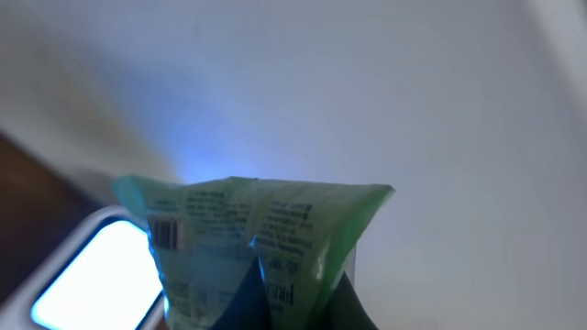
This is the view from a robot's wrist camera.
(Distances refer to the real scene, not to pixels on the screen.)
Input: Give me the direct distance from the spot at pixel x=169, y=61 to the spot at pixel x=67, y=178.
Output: Roughly 7.5 inches.
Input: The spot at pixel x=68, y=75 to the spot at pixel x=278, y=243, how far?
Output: Roughly 9.7 inches.
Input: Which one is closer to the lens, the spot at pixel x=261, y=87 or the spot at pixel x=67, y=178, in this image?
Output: The spot at pixel x=261, y=87.
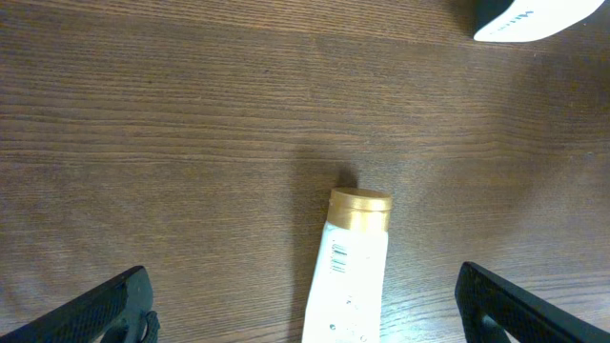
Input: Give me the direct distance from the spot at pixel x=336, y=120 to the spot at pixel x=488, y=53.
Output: Roughly 6.7 inches.
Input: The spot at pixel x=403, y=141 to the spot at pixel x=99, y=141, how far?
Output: Roughly 9.6 inches.
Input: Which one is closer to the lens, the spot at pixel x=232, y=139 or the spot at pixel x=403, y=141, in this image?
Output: The spot at pixel x=232, y=139.
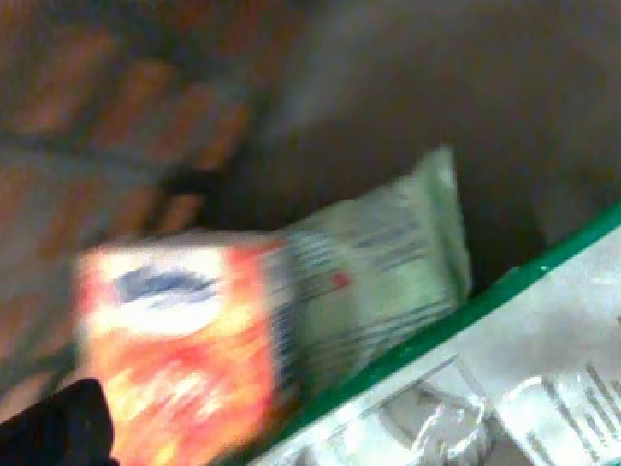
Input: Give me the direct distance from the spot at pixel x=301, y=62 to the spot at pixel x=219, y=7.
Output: Roughly 1.9 inches.
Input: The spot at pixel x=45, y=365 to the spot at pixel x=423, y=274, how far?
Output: Roughly 4.8 inches.
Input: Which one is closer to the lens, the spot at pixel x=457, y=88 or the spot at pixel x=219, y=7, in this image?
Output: The spot at pixel x=219, y=7.
